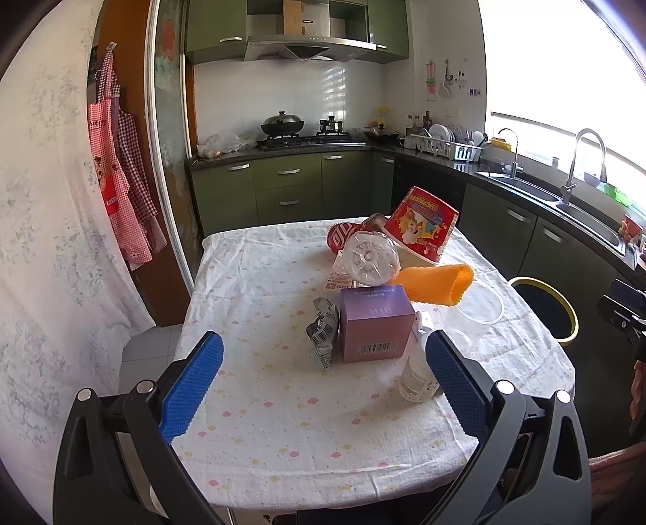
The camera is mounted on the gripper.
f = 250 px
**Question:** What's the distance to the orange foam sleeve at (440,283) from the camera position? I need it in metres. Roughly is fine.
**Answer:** 0.25 m

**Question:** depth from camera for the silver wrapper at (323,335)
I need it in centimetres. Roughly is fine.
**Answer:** 27 cm

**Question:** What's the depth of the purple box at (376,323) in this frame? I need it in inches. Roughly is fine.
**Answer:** 10 in

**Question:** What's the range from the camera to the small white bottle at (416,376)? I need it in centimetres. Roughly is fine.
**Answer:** 21 cm

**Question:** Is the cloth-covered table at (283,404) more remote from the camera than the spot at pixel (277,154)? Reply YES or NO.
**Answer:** NO

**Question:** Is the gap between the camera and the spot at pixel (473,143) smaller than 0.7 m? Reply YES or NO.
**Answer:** NO

